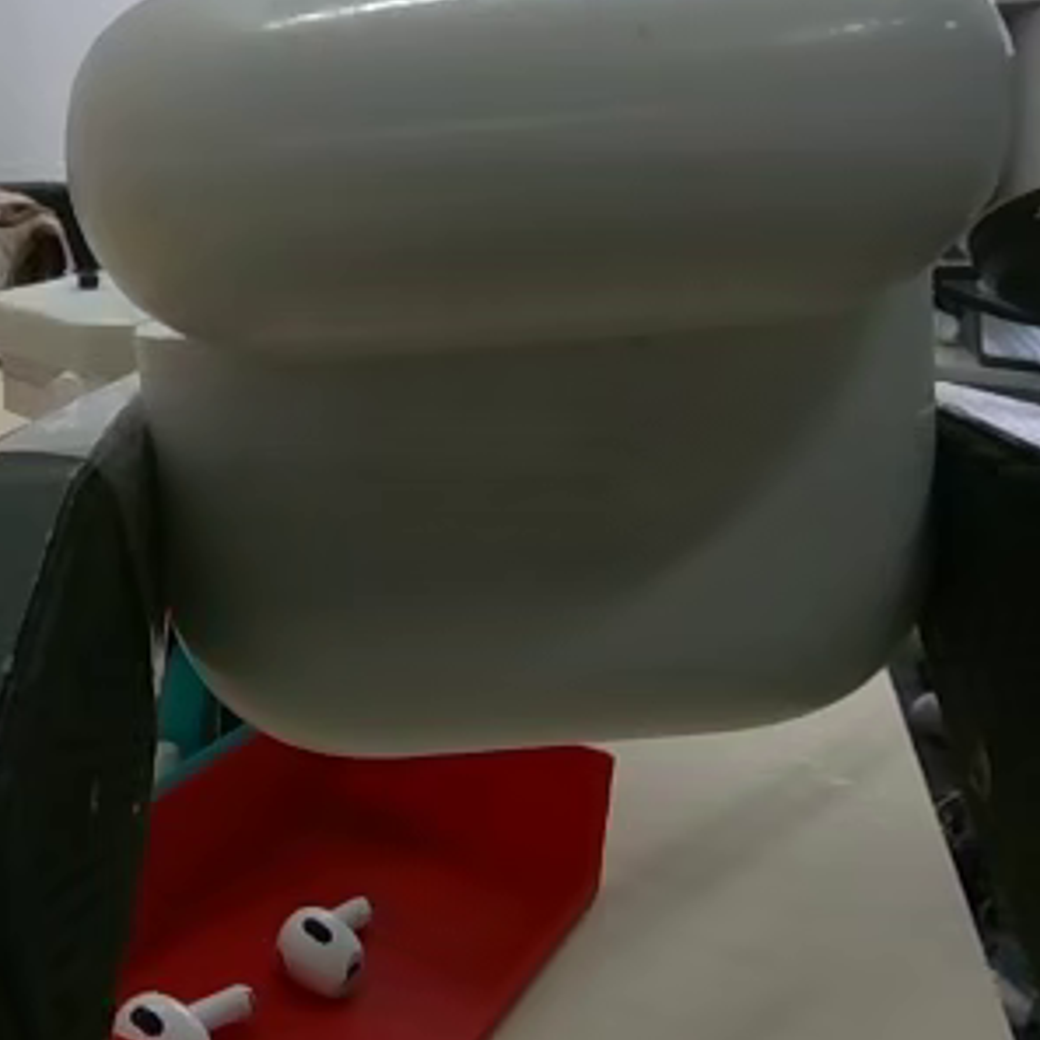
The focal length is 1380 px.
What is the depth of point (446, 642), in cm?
9.0
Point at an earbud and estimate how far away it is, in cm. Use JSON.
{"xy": [323, 954], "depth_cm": 28.4}
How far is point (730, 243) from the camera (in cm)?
7.6
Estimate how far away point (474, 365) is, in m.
0.084
